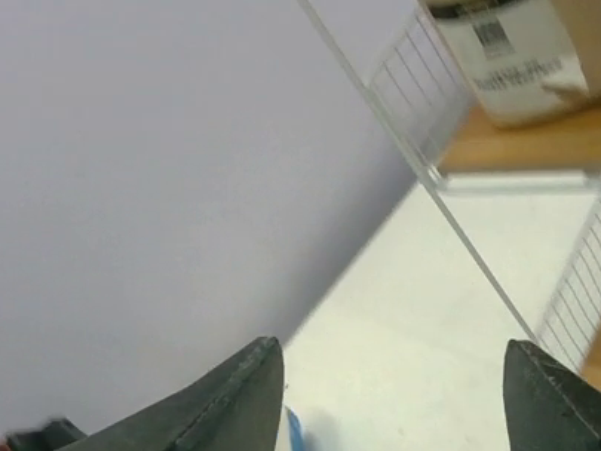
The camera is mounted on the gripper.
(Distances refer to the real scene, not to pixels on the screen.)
The vector from the spot at pixel (94, 333) to the spot at pixel (134, 379) has a length of 7.1 cm.
Along the camera's viewing axis, the spot at pixel (88, 214) is 68.5 cm out.
In this image, the depth of the spot at pixel (9, 94) is roughly 63.4 cm.
Taking depth into account, the spot at pixel (244, 301) and the spot at pixel (223, 52) are 28.3 cm apart.
The spot at pixel (94, 333) lies at roughly 70.6 cm from the camera.
From the lens, the spot at pixel (134, 379) is about 73.6 cm away.
Looking through the camera, the spot at pixel (223, 52) is about 72.4 cm away.
Of the spot at pixel (67, 21) and the spot at pixel (244, 301), the one farther from the camera is the spot at pixel (244, 301).
